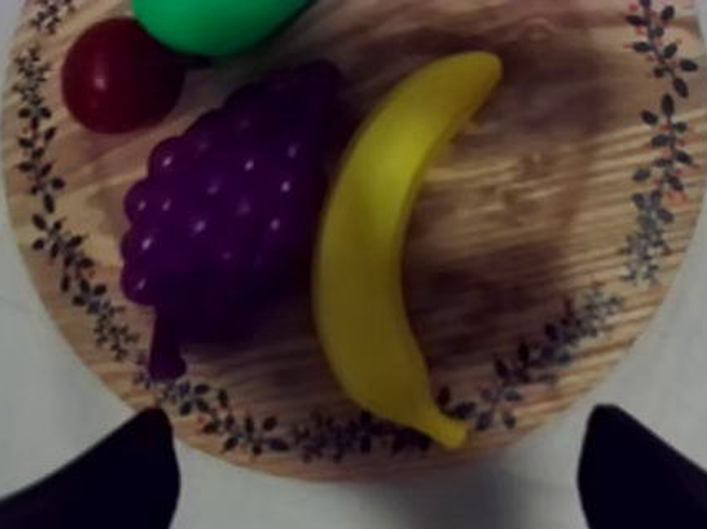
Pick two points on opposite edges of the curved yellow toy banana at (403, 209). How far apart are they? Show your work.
Physical size ≈ 12.9 cm
Edge pixels: (384, 418), (417, 72)
Size in pixels = √((417 - 384)² + (418 - 72)²) = 348 px
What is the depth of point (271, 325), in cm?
26.0
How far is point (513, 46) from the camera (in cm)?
23.8
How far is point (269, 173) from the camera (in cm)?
21.4
